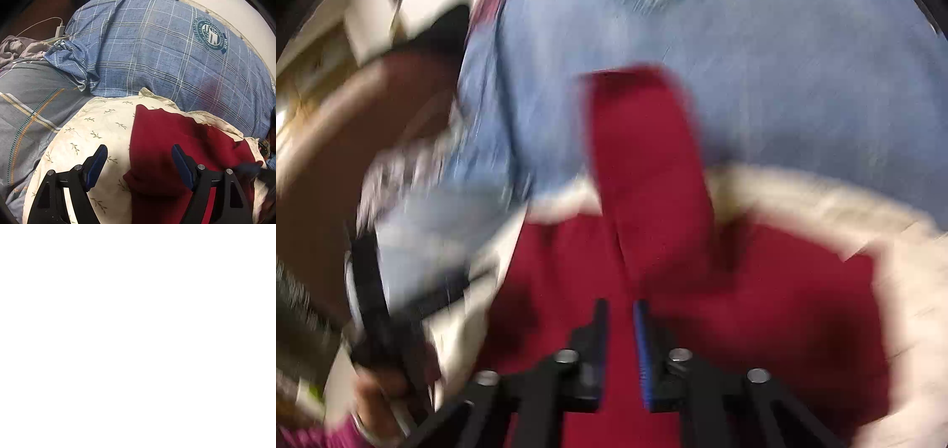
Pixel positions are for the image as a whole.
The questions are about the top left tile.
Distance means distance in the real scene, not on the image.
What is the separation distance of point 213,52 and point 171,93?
21.5 cm

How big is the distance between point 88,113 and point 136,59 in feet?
0.625

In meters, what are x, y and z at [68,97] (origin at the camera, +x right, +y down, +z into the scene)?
(-0.177, -0.051, 0.223)

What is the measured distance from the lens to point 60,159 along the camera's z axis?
4.94 inches

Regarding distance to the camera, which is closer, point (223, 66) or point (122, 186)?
point (122, 186)

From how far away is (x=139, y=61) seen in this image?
265mm

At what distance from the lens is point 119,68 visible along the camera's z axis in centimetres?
27.6

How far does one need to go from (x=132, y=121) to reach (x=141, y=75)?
136 millimetres

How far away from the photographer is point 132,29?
0.238 meters

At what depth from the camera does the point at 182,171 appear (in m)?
0.081

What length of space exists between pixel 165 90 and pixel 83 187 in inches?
11.47

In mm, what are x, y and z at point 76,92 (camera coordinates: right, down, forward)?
(-172, -68, 247)

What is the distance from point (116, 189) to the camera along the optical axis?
0.115m

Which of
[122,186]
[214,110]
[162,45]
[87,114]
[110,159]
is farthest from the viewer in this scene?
[214,110]

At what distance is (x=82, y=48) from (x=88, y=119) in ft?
0.761

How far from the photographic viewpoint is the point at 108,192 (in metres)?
0.110

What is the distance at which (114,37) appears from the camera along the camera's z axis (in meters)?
0.252

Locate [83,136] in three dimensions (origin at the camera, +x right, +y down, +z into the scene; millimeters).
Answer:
(-99, 33, 167)

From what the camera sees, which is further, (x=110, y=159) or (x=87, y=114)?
(x=87, y=114)

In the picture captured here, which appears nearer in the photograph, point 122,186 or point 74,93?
point 122,186

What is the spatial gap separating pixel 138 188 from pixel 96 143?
96 millimetres

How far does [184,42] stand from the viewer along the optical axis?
0.238m

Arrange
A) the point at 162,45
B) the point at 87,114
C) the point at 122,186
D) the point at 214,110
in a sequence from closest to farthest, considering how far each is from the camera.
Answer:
the point at 122,186
the point at 87,114
the point at 162,45
the point at 214,110
